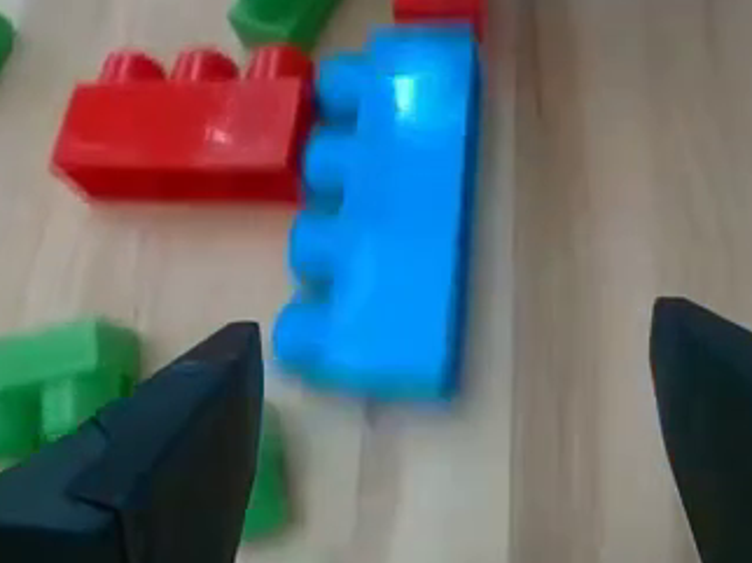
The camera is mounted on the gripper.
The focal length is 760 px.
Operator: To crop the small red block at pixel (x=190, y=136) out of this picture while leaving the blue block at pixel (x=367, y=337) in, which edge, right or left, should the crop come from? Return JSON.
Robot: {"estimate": "left"}
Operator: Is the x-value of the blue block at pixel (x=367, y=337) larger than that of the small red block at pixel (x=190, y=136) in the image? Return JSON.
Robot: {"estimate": "yes"}
